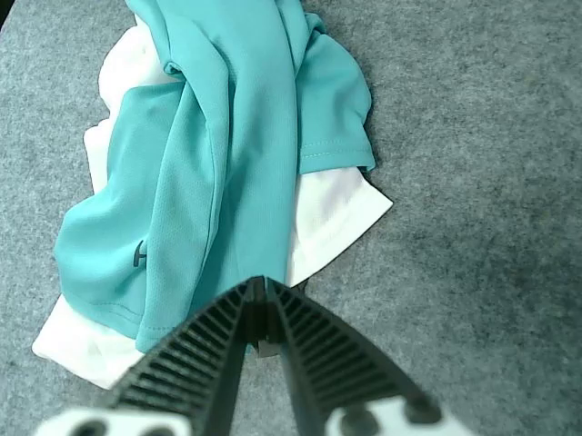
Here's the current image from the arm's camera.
The surface at (253, 112) and the teal shirt at (227, 137) are 21 mm apart.
The surface at (486, 34) and the surface at (382, 25) are 69 mm apart.
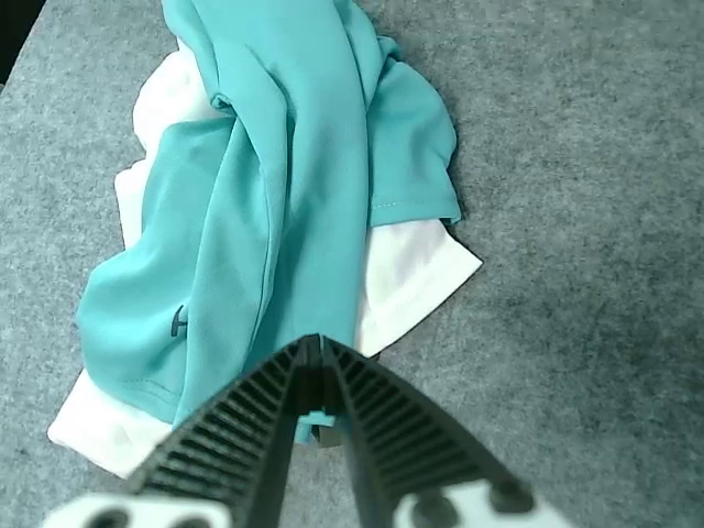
The surface at (186, 232) and the white shirt at (413, 276) are 114 mm apart.
The surface at (240, 308) and the teal shirt at (298, 165) are 72 mm apart.
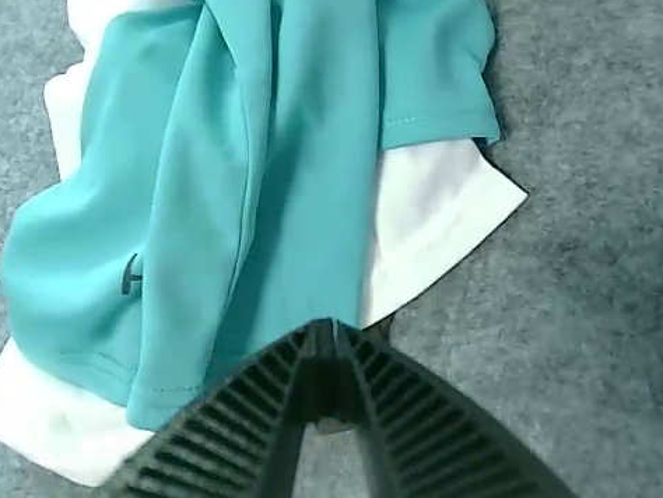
The white shirt at (430, 210) and the surface at (195, 204) are 90 mm apart.
The surface at (551, 225) and the teal shirt at (276, 130) are 115 mm apart.
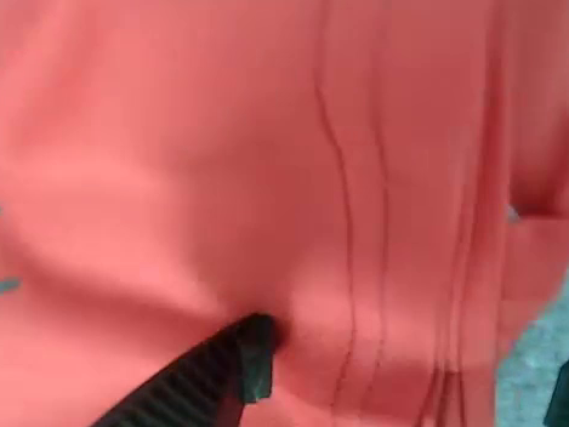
The surface at (206, 351) and the surface at (132, 169) are 45 mm apart.
The surface at (261, 305) and the surface at (69, 328) are 48 mm apart.
